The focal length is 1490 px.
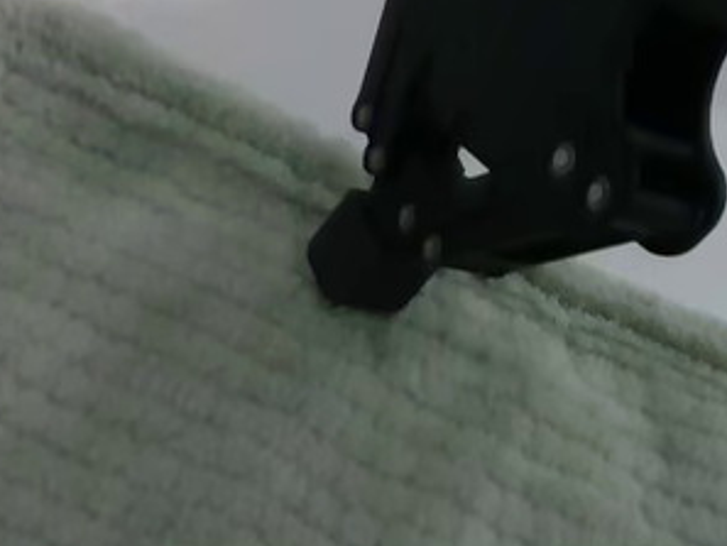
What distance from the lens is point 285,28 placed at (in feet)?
1.18

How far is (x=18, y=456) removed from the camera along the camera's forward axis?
0.26 metres

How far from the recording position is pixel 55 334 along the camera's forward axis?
0.28 meters

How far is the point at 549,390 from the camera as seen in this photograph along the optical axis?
30.0cm

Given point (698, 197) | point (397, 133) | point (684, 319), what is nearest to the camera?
point (698, 197)

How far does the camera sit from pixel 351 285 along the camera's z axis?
0.29 metres

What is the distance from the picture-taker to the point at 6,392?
0.880 ft

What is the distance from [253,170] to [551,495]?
0.307 feet

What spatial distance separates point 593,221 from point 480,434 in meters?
0.07

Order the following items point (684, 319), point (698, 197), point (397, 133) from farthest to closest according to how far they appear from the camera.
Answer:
point (684, 319) > point (397, 133) > point (698, 197)

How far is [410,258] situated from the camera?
0.28 metres

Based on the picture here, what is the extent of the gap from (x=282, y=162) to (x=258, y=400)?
0.201 ft

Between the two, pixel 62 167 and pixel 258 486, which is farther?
pixel 62 167

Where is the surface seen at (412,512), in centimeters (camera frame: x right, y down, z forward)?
(0.9, 4.4, 27.3)

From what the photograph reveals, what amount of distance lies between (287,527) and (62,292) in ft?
0.21

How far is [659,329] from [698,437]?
25 millimetres

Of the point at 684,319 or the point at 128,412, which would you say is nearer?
the point at 128,412

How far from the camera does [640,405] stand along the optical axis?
304mm

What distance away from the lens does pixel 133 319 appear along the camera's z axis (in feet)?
0.94

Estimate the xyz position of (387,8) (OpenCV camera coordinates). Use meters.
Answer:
(0.004, -0.049, 0.279)

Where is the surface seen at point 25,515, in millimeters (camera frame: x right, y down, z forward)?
(-58, 42, 254)

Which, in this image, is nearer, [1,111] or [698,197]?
[698,197]

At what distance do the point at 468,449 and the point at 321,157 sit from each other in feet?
0.24
